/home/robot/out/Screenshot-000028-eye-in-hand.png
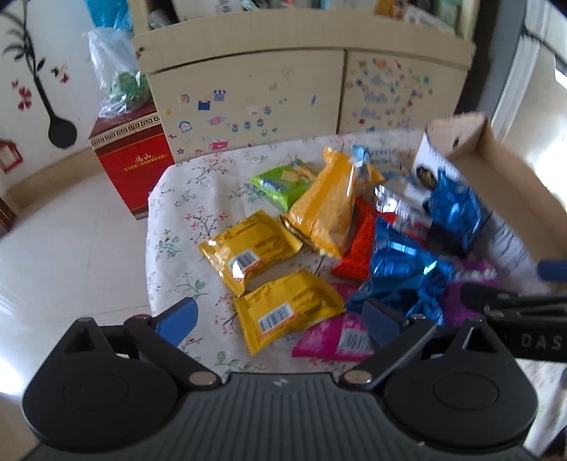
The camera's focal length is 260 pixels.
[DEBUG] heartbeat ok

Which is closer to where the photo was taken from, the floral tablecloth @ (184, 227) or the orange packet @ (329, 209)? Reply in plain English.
Looks like the orange packet.

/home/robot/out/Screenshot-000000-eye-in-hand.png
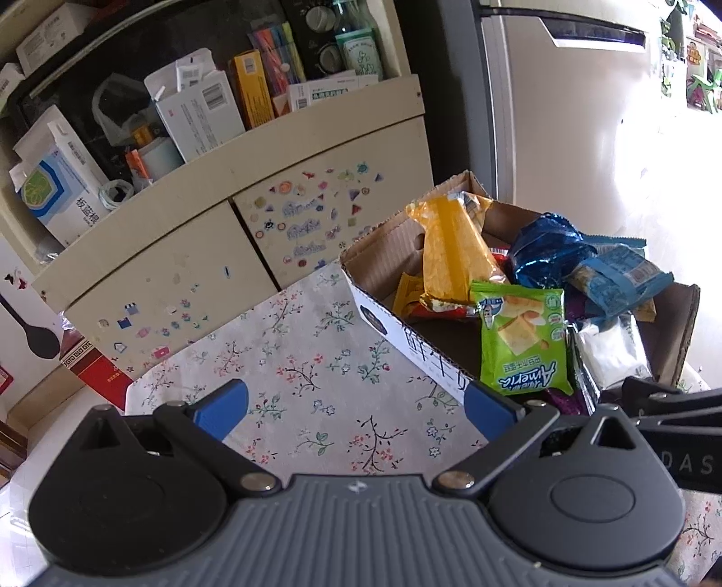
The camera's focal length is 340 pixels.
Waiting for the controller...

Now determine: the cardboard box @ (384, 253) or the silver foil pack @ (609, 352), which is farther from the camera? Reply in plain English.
The cardboard box, it's more distant.

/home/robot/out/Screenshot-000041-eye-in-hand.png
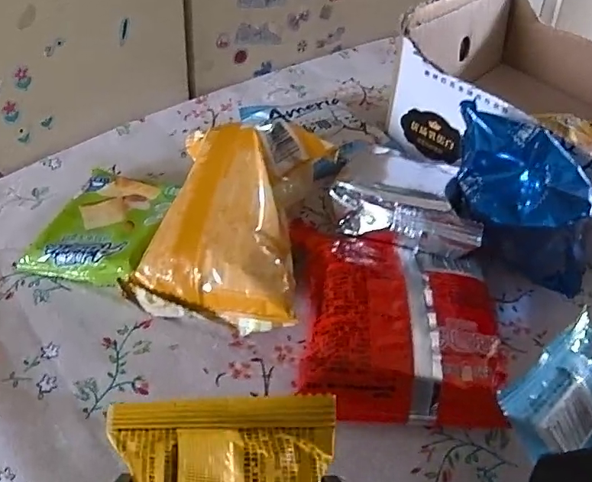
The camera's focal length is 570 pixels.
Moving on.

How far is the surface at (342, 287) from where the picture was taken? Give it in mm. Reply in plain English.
About 224 millimeters.

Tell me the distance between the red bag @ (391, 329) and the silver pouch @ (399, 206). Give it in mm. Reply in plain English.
My estimate is 58 millimeters.

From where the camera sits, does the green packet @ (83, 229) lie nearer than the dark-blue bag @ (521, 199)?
no

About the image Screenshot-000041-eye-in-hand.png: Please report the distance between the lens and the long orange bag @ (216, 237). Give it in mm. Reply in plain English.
221 millimeters from the camera.

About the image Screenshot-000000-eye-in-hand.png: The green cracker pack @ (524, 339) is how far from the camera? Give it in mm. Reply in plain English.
Close to 200 millimeters.

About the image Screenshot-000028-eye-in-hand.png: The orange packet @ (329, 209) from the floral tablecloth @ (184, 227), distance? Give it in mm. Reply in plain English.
It comes to 167 millimeters.

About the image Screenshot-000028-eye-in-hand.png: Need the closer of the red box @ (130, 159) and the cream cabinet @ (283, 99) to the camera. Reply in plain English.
The cream cabinet is the nearer one.

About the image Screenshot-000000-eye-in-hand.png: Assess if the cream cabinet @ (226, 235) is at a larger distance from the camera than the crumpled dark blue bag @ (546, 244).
yes

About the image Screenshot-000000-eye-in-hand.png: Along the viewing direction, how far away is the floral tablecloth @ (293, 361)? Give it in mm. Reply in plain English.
About 351 millimeters from the camera.

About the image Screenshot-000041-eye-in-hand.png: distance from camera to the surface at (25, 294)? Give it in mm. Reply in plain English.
The camera is 251 millimeters from the surface at (25, 294).

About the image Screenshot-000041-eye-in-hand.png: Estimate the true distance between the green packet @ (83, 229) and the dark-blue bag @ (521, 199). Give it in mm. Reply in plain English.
Around 202 millimeters.

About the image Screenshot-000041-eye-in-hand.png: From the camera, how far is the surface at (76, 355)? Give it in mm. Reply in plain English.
It's roughly 224 millimeters from the lens.

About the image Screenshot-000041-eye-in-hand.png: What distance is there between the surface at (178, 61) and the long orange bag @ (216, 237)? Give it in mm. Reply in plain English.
It's about 197 millimeters.

